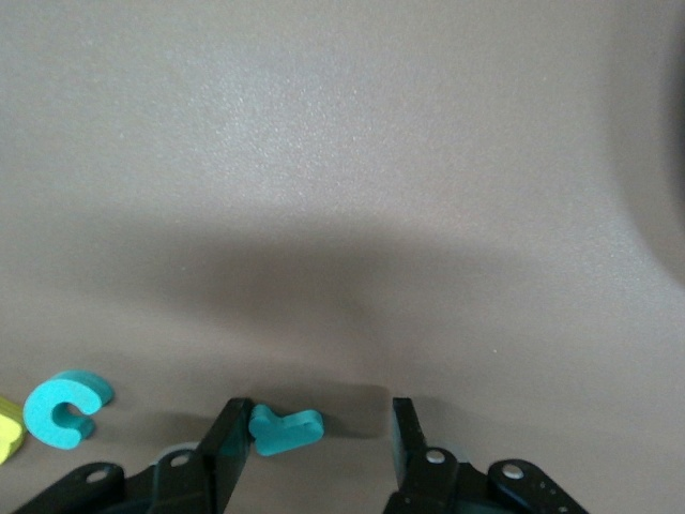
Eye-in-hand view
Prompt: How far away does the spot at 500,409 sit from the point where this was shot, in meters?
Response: 0.17

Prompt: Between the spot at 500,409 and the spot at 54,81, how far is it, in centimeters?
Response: 20

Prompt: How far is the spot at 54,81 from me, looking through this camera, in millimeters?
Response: 131

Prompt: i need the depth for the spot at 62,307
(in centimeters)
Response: 14

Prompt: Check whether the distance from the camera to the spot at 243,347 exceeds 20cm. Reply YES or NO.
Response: NO

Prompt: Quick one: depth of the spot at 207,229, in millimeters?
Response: 143

